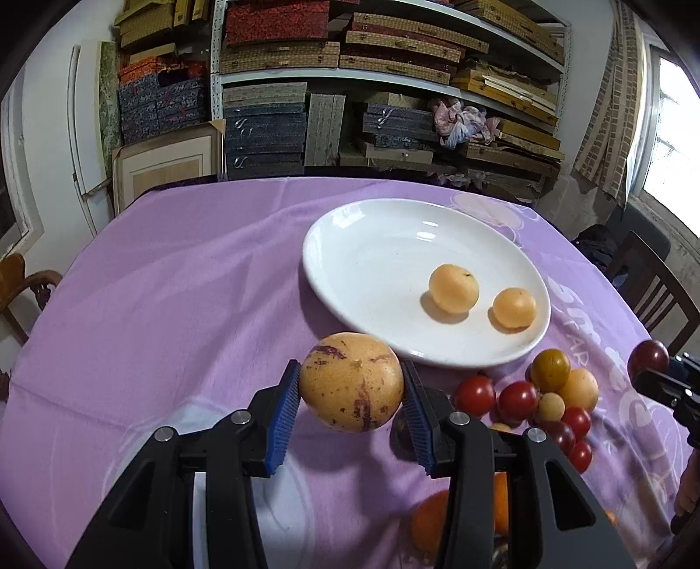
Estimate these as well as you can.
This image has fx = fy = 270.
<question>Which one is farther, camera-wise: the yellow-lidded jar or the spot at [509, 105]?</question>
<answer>Not found.</answer>
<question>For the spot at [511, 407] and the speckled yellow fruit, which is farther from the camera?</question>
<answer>spot at [511, 407]</answer>
